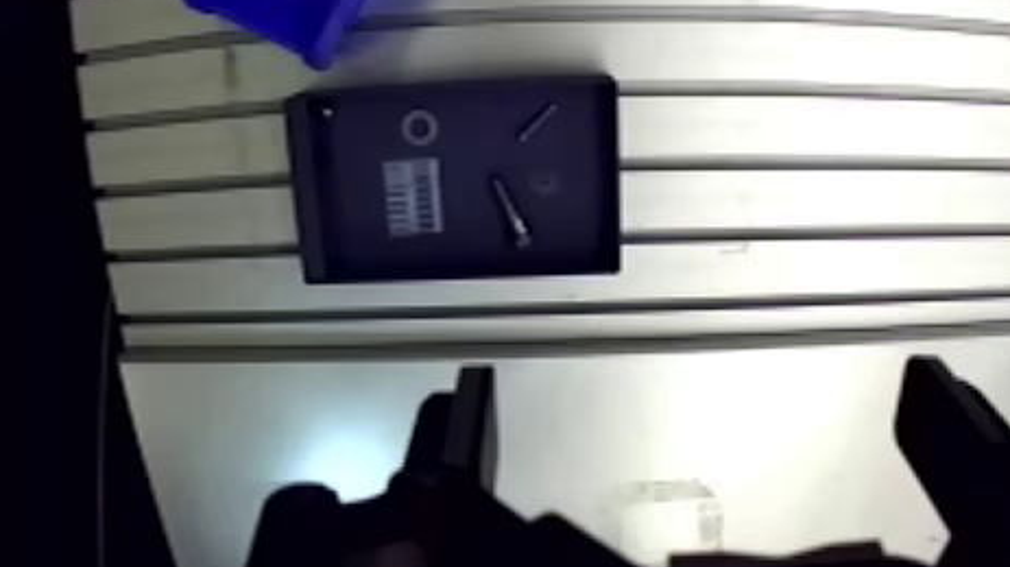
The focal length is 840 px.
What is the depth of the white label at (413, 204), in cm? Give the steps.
Actual size: about 5.1 cm
Opposite edges: (410, 159), (415, 235)
Size in pixels = sqrt((415 - 410)^2 + (235 - 159)^2) = 76 px
Distance from the camera = focal length * actual size / size in pixels = 840 * 5.1 / 76 = 56.4 cm
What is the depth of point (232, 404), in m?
0.59
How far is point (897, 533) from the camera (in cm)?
64.5
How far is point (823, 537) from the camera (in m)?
0.64
